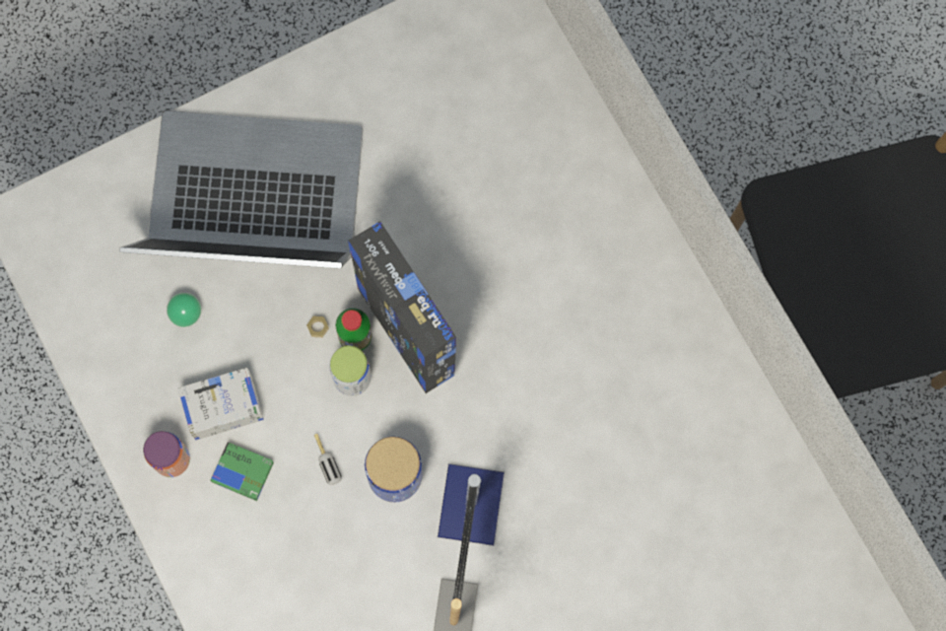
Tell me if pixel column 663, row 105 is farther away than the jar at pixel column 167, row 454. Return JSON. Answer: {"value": true}
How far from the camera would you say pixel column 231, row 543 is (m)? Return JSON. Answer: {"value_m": 2.68}
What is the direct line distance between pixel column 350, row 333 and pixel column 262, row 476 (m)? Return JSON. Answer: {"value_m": 0.27}
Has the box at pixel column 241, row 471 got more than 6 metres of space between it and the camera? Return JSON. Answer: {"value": false}
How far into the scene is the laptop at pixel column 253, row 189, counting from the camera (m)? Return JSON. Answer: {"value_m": 2.80}
